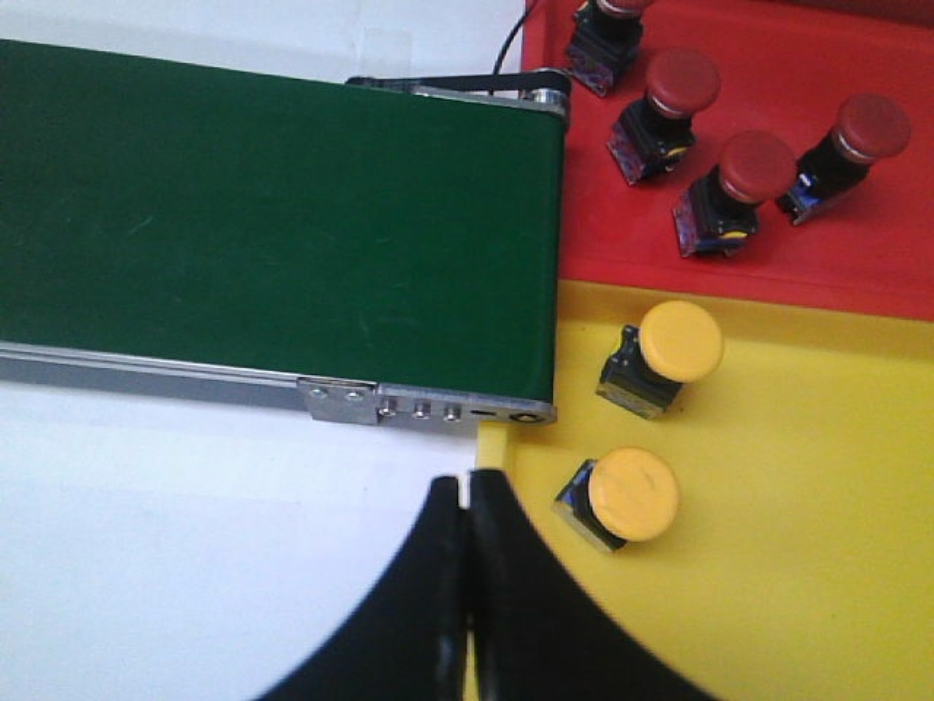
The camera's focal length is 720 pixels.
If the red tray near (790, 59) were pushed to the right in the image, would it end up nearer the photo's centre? no
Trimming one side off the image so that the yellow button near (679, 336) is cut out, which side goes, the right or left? right
